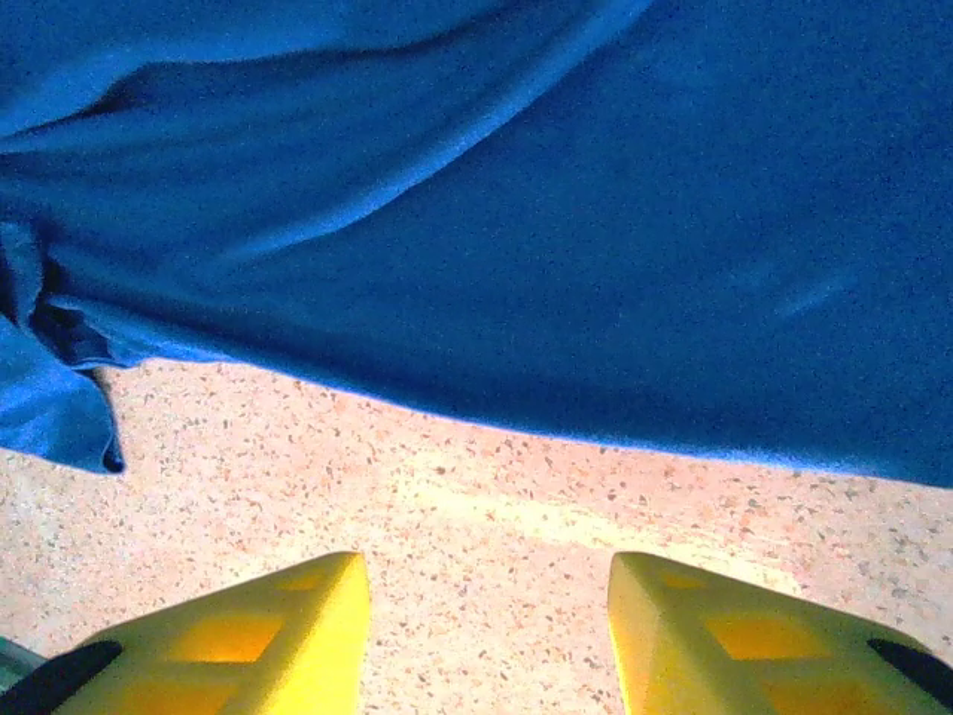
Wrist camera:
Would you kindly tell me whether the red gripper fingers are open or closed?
They're open, but yellow, not red.
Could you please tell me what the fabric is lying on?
A pale, speckled surface.
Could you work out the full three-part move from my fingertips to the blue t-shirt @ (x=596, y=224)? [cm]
It needs 3.3 cm to the right, 3.3 cm up and 10.5 cm forward.
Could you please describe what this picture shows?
A blue piece of fabric with some folds lies on a pale speckled surface, with two yellow gripper fingers reaching in from the bottom.
